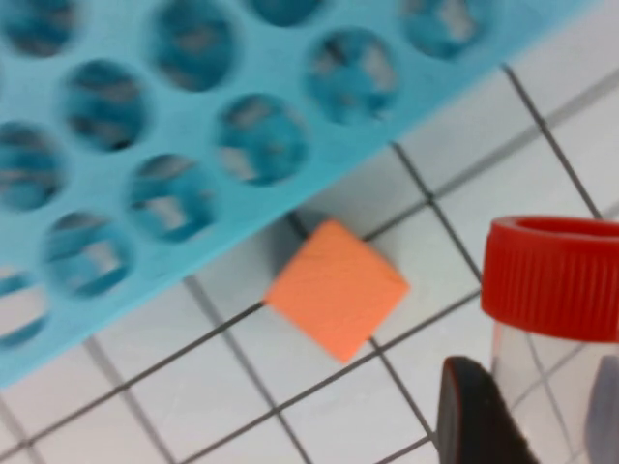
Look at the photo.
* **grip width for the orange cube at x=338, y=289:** 3.6 cm
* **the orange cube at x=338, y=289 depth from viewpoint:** 19.0 cm
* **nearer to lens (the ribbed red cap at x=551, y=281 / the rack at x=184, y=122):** the ribbed red cap
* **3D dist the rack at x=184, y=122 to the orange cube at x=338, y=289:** 7.1 cm
